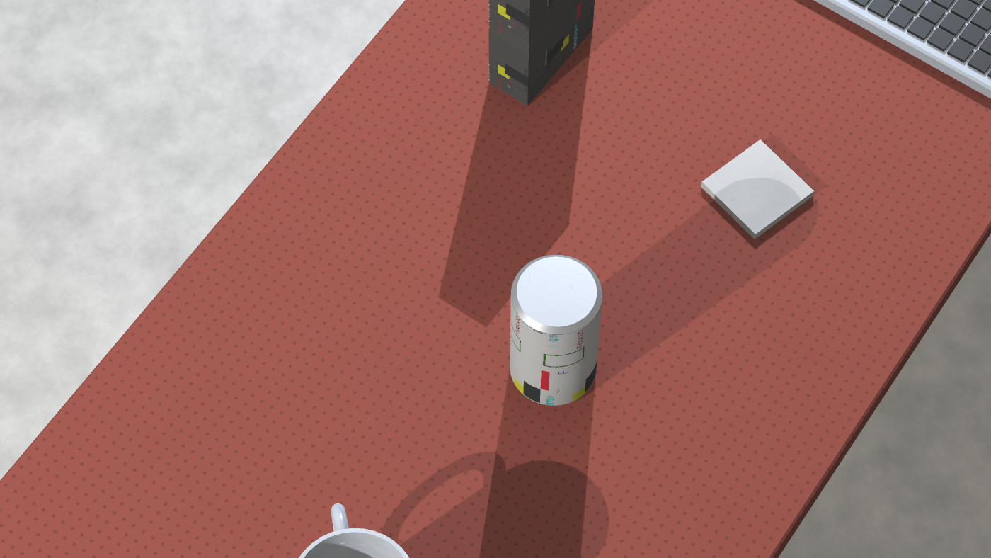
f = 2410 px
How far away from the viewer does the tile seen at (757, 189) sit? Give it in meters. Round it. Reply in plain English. Roughly 1.9m.
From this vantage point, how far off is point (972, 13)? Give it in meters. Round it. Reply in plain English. About 2.0m from the camera.
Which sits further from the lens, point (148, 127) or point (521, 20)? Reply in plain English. Point (148, 127) is the farther one.
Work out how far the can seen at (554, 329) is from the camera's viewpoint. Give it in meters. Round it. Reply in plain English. Roughly 1.7m from the viewpoint.
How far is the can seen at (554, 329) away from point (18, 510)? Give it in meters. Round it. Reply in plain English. Straight line: 0.4m.
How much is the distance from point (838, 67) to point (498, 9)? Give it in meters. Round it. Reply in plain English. approx 0.3m
